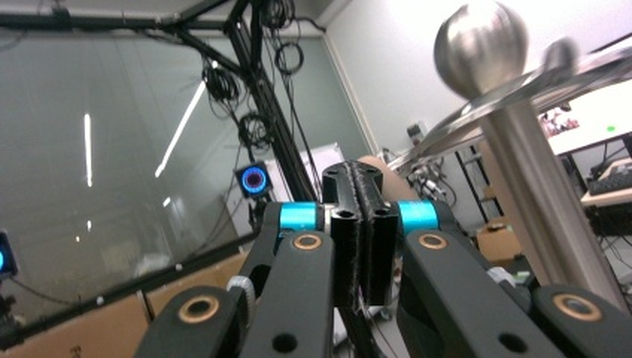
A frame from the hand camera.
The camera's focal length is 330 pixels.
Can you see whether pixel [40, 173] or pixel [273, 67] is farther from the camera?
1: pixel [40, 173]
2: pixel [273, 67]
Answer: 1
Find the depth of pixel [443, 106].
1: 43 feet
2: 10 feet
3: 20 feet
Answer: 2
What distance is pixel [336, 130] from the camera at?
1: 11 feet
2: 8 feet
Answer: 1
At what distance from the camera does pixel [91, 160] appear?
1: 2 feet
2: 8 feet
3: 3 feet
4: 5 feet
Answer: 2
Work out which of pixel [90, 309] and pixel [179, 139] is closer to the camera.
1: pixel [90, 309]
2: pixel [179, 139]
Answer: 1
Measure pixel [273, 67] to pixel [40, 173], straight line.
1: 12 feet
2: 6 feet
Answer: 2
